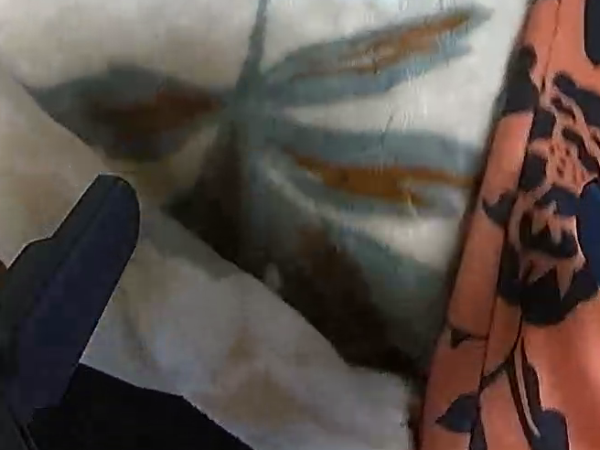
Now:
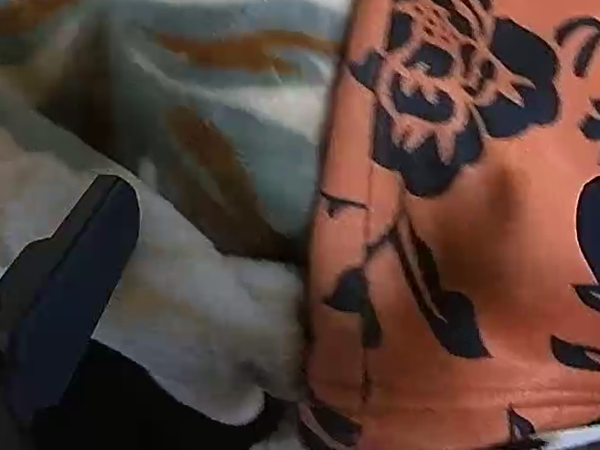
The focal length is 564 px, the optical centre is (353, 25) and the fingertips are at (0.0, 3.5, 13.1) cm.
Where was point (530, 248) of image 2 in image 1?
out of view
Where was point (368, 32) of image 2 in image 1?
[502, 170]
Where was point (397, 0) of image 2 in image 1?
[532, 139]
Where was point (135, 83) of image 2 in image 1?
[268, 199]
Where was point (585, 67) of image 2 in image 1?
out of view
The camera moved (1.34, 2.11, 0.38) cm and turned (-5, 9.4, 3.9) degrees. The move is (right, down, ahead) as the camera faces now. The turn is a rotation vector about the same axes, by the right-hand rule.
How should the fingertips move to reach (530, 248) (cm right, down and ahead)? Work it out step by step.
Match in image 1: out of view, so can't triangulate
Depth ≈ 13.0 cm
Right of the camera ≈ 4.5 cm
Down from the camera ≈ 5.7 cm
From the fingertips = (right, down, depth) − fingertips = (4.5, 5.7, 13.0) − (0.0, 3.5, 13.1) = (4.5, 2.2, -0.1) cm
Between the fingers? no
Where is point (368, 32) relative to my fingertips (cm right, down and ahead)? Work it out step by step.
Match in image 1: (502, 170)
Lens distortion: too large to triangulate
Depth ≈ 13.9 cm
Right of the camera = (x − centre x) × depth / focal length = (368 − 353) × 13.9 / 564 = 0.4 cm
Down from the camera = (y − centre y) × depth / focal length = (32 − 25) × 13.9 / 564 = 0.2 cm
From the fingertips = (right, down, depth) − fingertips = (0.4, 0.2, 13.9) − (0.0, 3.5, 13.1) = (0.4, -3.3, 0.8) cm
Between the fingers? no
